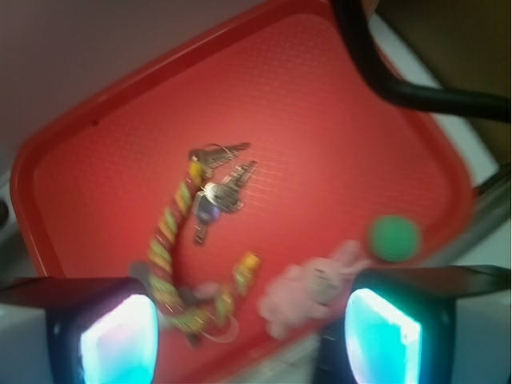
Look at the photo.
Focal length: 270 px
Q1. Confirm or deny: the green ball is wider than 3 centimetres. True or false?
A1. True.

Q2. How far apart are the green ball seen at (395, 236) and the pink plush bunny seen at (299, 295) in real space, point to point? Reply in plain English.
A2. Looks like 10 centimetres.

